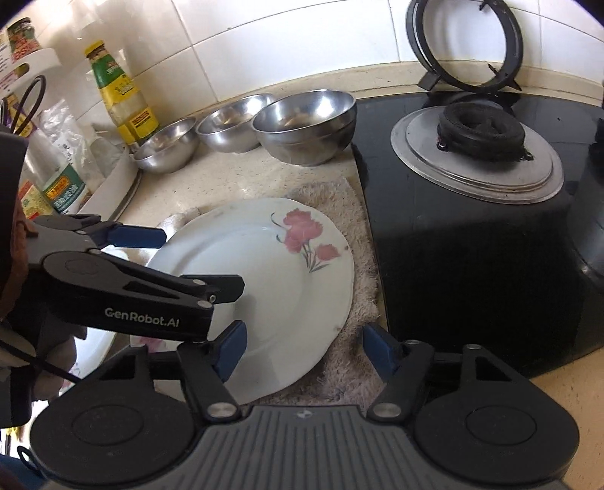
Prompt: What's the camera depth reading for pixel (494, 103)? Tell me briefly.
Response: About 0.295 m.

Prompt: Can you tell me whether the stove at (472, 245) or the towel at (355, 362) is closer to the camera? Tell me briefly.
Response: Pretty sure it's the towel.

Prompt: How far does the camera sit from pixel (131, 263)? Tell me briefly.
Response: That's 0.126 m.

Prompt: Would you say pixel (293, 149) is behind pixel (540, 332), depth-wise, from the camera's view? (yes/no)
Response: Yes.

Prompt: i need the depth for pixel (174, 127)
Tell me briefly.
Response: 0.389 m from the camera.

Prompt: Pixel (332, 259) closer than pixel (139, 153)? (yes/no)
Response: Yes.

